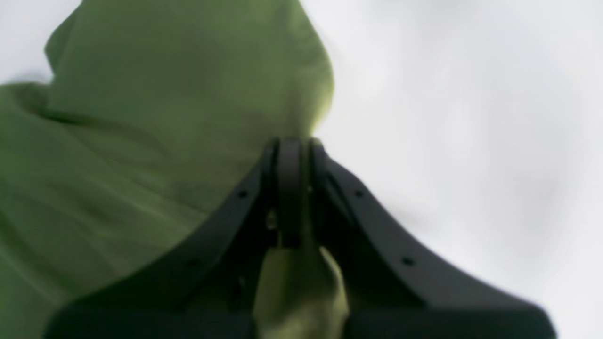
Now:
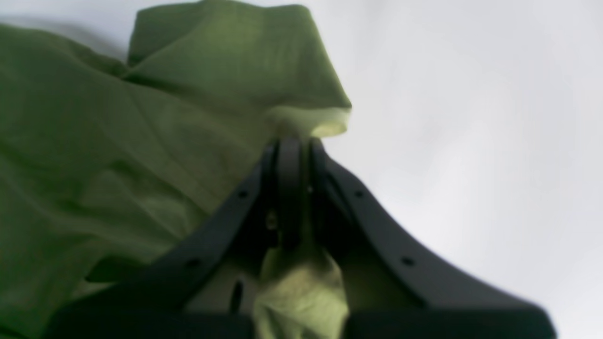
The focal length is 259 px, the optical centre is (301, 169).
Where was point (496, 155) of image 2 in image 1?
out of view
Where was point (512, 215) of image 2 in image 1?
out of view
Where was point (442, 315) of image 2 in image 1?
on the gripper
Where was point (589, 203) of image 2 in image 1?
out of view
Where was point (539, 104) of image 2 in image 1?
out of view
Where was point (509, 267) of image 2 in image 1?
out of view
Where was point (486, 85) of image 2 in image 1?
out of view
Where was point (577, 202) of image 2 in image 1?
out of view
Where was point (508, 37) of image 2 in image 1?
out of view
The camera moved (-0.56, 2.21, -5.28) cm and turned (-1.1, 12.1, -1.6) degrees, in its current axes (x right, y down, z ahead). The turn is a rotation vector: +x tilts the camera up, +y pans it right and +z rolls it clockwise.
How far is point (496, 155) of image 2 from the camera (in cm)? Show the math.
In image 1: out of view, so can't triangulate
Depth ≈ 21.7 cm
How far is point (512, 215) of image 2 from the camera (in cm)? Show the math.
In image 1: out of view, so can't triangulate
Depth ≈ 21.6 cm
